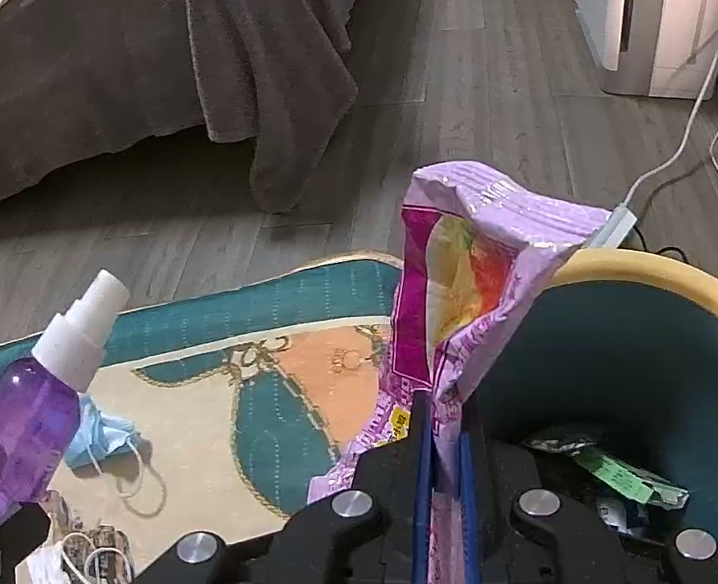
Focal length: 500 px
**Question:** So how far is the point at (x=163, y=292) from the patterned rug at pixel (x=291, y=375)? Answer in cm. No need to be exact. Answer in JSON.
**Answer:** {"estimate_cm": 50}

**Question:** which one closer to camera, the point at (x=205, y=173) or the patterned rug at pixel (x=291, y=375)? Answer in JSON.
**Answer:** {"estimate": "patterned rug at pixel (x=291, y=375)"}

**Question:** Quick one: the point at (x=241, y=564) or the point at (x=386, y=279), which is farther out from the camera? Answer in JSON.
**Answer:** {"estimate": "point at (x=386, y=279)"}

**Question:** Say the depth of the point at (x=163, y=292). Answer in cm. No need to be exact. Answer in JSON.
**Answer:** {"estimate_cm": 75}

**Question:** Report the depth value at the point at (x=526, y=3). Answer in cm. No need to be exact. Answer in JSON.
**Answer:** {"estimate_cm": 107}

